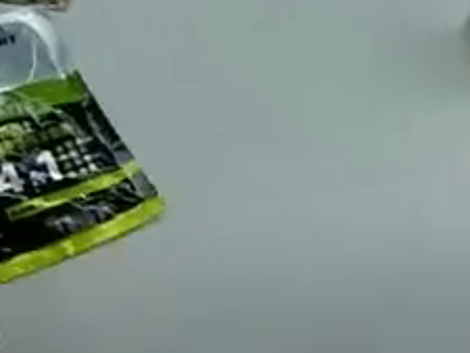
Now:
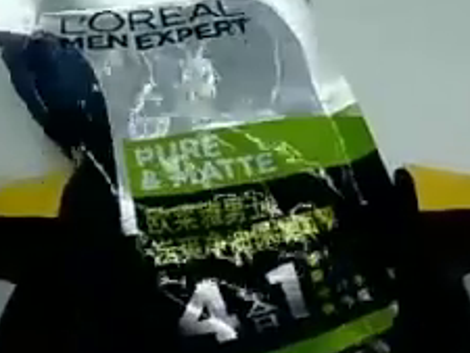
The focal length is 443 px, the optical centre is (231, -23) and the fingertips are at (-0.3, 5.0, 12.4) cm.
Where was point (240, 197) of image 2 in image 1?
[20, 123]
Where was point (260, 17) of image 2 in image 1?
[24, 34]
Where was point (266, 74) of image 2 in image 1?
[26, 64]
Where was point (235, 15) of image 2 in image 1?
[9, 33]
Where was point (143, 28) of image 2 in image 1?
out of view
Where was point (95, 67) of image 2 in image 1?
out of view
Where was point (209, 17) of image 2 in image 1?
out of view
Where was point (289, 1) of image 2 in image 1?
[44, 26]
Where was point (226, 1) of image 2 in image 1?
[6, 25]
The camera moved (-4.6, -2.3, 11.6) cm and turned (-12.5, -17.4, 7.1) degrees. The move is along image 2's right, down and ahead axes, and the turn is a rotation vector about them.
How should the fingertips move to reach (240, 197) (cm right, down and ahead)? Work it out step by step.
Match in image 1: (20, 123)
Lens distortion: too large to triangulate
Depth ~ 10.4 cm
Right of the camera ~ 0.2 cm
Down from the camera ~ 5.6 cm
From the fingertips = (right, down, depth) - fingertips = (0.2, 5.6, 10.4) - (-0.3, 5.0, 12.4) = (0.5, 0.6, -2.0) cm
Between the fingers? yes
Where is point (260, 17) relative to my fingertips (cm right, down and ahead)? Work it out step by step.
Match in image 1: (24, 34)
Lens distortion: too large to triangulate
Depth ~ 14.7 cm
Right of the camera = (x - centre x) * depth / focal length = (260 - 231) * 14.7 / 443 = 1.0 cm
Down from the camera = (y - centre y) * depth / focal length = (17 - (-23)) * 14.7 / 443 = 1.3 cm
From the fingertips = (right, down, depth) - fingertips = (1.0, 1.3, 14.7) - (-0.3, 5.0, 12.4) = (1.3, -3.7, 2.3) cm
Between the fingers? no
